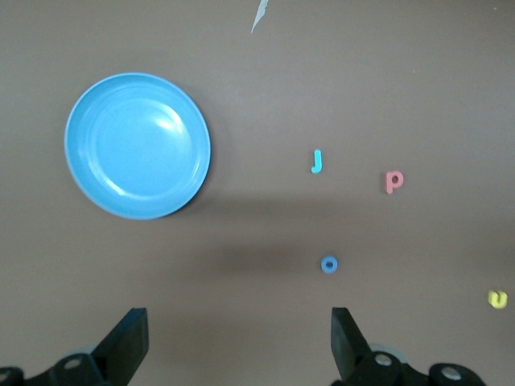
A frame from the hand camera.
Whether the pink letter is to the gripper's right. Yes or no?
Yes.
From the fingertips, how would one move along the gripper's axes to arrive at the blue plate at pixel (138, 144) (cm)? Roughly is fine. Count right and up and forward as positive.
[-16, 11, 29]
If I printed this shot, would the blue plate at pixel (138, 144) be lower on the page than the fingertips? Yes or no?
No.
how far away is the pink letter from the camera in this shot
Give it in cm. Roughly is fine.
46
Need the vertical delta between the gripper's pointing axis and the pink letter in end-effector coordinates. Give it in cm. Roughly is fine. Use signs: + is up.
6
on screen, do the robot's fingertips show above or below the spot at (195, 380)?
Above.
